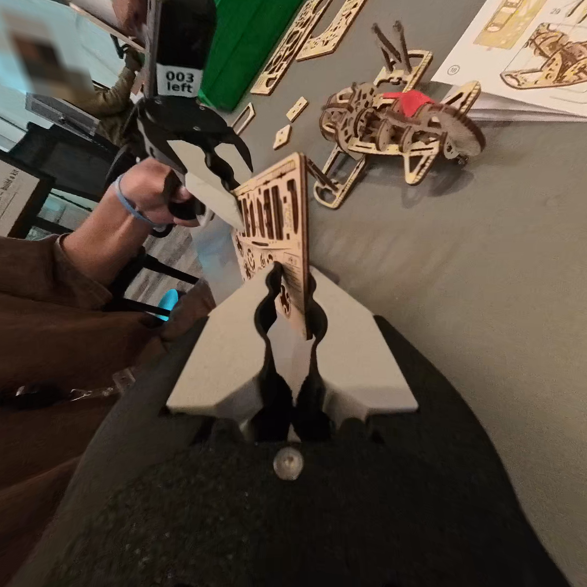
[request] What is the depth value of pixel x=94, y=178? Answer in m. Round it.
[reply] 1.24 m
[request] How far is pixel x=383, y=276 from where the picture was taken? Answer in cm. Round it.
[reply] 17 cm
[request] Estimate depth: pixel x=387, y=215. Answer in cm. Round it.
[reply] 19 cm
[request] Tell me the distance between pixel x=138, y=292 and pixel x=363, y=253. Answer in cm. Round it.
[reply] 286 cm
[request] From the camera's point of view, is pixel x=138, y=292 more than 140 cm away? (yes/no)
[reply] yes
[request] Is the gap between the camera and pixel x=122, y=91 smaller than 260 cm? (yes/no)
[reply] yes
